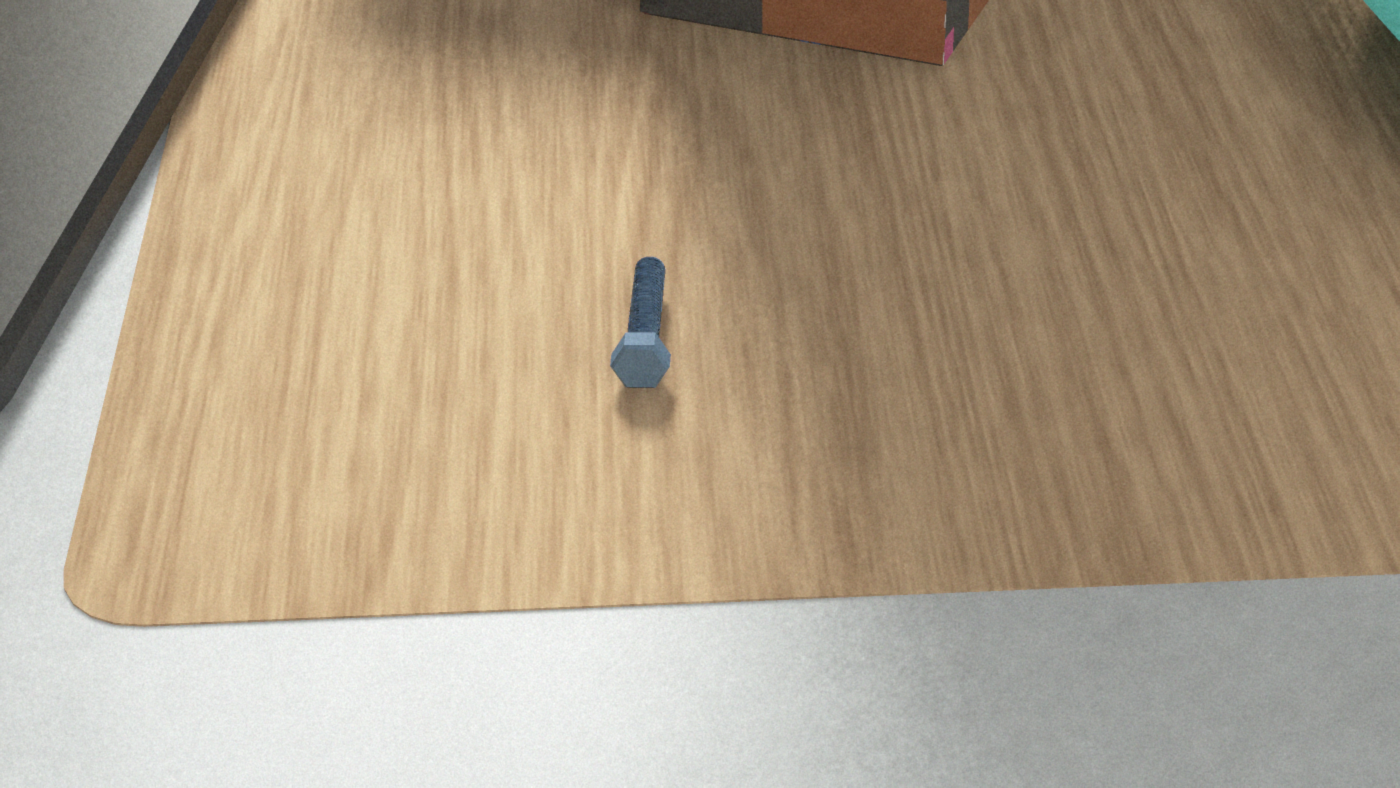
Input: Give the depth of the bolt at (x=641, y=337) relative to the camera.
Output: Roughly 39.1 cm
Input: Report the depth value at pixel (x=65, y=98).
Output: Roughly 45.0 cm
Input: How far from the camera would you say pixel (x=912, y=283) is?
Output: Roughly 41.7 cm
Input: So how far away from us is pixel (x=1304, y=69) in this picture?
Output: Roughly 47.3 cm
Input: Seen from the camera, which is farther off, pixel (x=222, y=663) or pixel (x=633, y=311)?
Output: Pixel (x=633, y=311)
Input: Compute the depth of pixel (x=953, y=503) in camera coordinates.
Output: Roughly 37.0 cm
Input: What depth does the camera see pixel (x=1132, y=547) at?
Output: Roughly 36.1 cm
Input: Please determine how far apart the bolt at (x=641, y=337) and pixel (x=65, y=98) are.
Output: Roughly 12.4 cm
